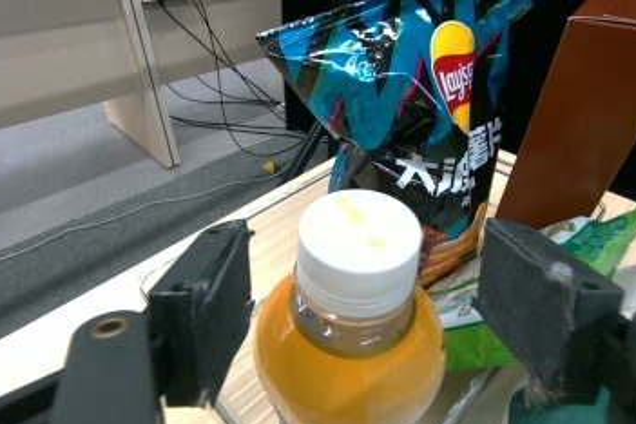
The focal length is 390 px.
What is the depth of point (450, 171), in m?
0.198
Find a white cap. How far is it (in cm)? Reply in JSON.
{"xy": [357, 229], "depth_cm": 7.8}
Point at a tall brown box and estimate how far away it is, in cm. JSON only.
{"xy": [627, 40], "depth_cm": 17.0}
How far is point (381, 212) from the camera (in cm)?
8.2
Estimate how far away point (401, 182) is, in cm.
20.2
